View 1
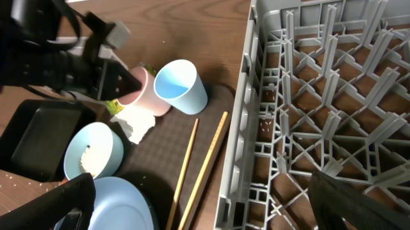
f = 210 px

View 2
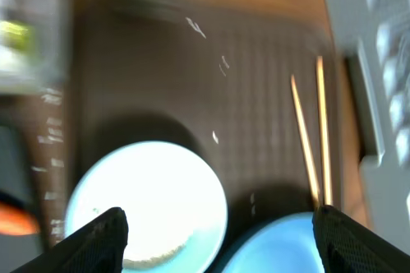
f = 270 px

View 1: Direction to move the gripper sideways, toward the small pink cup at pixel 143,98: left.
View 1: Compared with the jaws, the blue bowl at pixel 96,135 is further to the left in the image.
